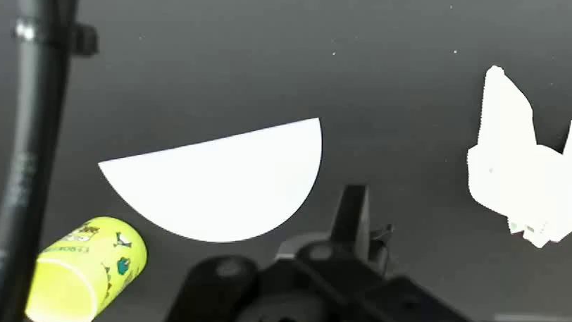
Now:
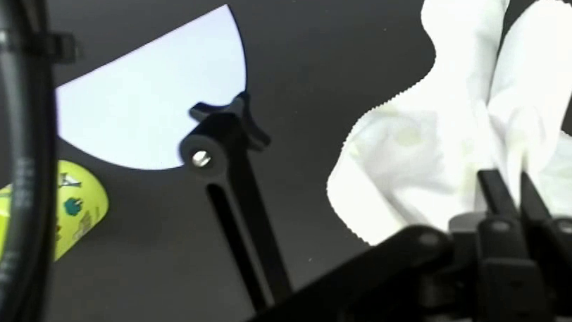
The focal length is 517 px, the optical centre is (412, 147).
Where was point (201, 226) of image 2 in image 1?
hidden
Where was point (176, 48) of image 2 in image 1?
[261, 143]
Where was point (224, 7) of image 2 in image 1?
[315, 119]
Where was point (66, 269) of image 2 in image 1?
hidden
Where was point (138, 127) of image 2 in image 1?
[202, 202]
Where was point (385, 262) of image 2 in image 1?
on the gripper
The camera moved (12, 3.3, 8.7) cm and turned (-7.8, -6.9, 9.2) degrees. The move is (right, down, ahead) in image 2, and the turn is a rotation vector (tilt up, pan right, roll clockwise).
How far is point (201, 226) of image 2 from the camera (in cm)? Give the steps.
Same point in image 1: hidden, so can't triangulate
Estimated depth ≈ 57.8 cm
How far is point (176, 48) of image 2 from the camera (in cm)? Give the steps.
Same point in image 1: (261, 143)
Lens distortion: small
Without the rotation = (261, 143) rotated by (7.8, 6.9, -9.2) degrees = (321, 92)
Parallax in x = 321 - 176 = 145 px
Pixels from centre = 321 - 412 = -91 px
Depth = (focal length * move right - pixels from centre * move ahead) / parallax = (517 * 12 - (-91) * 8.7) / 145 = (6204 - (-791.7)) / 145 = 6995.7 / 145 = 48.2 cm
